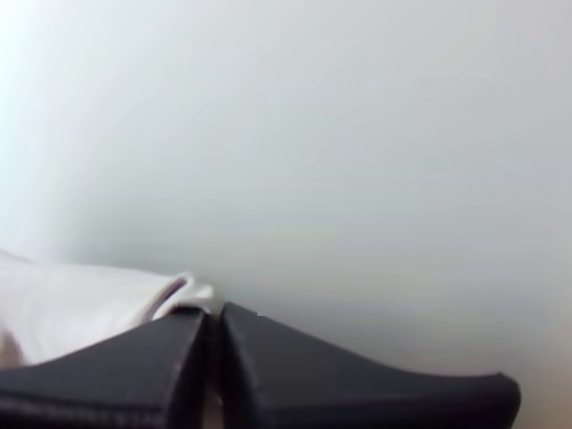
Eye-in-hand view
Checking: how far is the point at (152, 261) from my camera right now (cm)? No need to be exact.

Its depth is about 49 centimeters.

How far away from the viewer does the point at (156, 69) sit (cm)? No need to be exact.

I'd say 44 centimeters.

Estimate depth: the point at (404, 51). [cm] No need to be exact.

About 33 centimeters from the camera.

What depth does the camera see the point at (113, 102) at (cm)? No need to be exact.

It's about 47 centimeters away.

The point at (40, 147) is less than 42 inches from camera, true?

Yes

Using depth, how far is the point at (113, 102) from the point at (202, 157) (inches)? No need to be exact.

Just about 6 inches.

